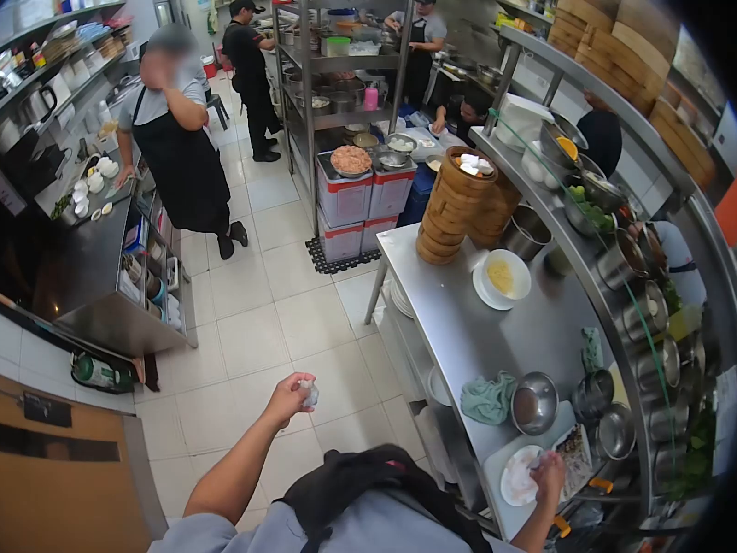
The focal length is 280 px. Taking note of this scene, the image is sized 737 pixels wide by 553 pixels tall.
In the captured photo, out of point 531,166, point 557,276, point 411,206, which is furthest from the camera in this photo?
point 411,206

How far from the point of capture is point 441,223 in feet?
2.57

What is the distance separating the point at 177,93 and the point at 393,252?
1.09 metres

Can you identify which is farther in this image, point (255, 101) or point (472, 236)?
point (255, 101)

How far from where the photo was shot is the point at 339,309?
168.6 cm

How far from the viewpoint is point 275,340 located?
5.062 feet

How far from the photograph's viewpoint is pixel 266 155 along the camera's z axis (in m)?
2.19

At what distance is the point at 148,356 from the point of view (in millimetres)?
1292

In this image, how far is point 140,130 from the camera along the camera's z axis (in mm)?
869

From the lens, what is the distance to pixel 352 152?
3.989ft

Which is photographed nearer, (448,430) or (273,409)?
(273,409)

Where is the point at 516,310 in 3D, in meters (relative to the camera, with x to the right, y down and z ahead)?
(0.514, 0.111, 0.883)

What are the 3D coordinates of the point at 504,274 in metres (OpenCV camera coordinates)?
(0.462, -0.010, 0.882)

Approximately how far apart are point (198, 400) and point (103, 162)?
61.50 inches

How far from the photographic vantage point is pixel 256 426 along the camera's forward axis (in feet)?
1.49

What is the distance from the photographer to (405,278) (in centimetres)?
90.3

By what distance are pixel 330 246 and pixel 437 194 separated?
40.49 inches

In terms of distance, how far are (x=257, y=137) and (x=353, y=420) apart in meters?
2.26

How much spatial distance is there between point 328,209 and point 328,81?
2.703 feet

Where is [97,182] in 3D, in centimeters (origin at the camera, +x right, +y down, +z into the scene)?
(-143.7, -53.7, 93.8)

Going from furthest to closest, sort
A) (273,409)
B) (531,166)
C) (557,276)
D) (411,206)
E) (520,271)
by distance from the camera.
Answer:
(411,206)
(557,276)
(520,271)
(531,166)
(273,409)

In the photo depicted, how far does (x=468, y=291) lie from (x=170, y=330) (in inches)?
58.61

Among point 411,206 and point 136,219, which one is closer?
point 136,219
